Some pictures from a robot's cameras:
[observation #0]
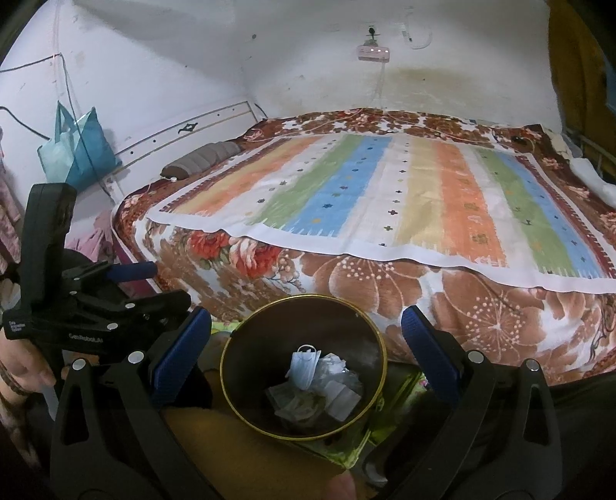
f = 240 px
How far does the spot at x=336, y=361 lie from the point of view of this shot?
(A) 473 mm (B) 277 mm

(A)

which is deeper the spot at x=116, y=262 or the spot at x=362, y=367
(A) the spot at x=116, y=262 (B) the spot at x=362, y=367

(A)

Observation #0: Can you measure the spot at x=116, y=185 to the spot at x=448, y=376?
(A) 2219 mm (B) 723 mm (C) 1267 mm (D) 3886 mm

(C)

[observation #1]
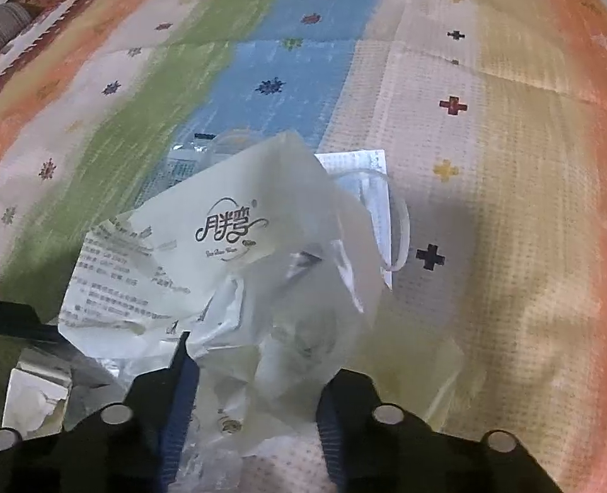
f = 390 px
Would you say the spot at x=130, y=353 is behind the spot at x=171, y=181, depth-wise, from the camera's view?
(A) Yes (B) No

(B)

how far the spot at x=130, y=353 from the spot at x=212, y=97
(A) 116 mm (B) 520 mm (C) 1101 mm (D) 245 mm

(D)

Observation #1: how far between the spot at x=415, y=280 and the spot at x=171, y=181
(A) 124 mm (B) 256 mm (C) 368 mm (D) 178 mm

(D)

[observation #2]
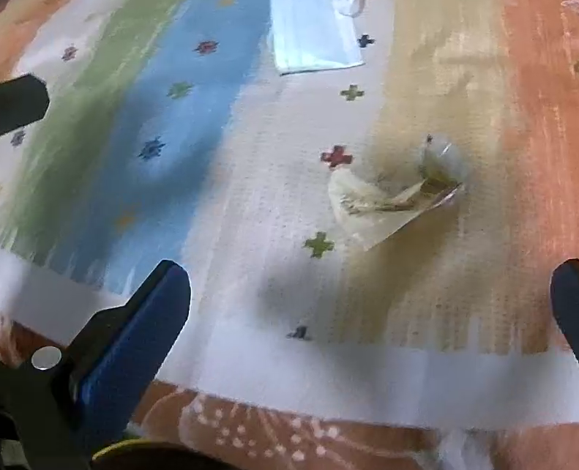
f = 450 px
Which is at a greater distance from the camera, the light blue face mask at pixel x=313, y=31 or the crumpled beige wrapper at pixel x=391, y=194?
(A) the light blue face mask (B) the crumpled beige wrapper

(A)

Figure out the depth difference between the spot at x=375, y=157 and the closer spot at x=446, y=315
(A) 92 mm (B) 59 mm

(B)

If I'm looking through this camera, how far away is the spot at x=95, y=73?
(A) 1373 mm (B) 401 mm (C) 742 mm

(B)

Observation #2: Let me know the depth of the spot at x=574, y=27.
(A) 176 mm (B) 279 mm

(B)

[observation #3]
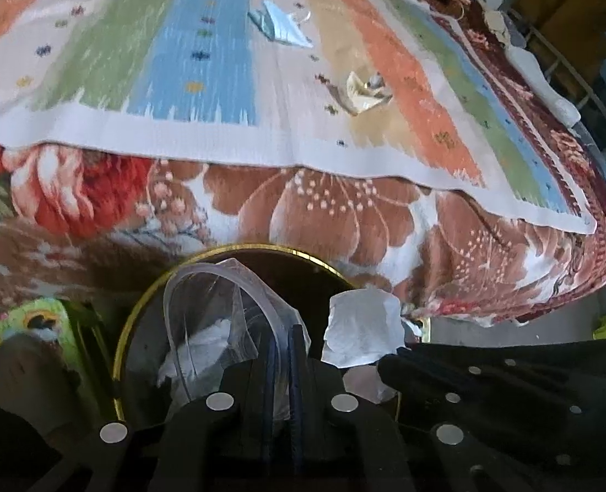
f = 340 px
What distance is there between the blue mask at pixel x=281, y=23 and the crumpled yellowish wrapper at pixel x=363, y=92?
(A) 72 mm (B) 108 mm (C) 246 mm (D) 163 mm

(D)

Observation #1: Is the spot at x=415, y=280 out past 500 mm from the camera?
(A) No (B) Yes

(A)

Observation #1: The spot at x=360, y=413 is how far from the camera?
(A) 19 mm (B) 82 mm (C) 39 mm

(B)

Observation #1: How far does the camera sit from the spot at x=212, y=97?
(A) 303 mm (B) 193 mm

(A)

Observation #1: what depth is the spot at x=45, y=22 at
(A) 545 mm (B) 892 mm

(A)

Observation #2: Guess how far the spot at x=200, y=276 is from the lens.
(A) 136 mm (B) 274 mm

(B)

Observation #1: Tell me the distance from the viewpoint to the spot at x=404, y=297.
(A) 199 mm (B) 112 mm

(A)

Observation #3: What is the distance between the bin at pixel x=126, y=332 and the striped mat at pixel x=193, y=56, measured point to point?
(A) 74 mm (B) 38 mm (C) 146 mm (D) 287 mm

(D)

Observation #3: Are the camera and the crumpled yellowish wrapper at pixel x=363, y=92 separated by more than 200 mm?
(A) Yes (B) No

(A)

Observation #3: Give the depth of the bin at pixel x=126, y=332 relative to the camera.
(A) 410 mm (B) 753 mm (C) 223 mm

(C)

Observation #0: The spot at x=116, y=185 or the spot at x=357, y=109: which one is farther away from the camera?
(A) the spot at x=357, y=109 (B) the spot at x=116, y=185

(A)

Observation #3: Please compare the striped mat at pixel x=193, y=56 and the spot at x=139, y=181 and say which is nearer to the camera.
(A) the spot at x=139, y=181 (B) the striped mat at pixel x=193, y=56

(A)

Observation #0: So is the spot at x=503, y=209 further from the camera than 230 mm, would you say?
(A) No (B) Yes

(B)

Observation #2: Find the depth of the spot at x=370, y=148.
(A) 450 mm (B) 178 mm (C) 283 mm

(C)

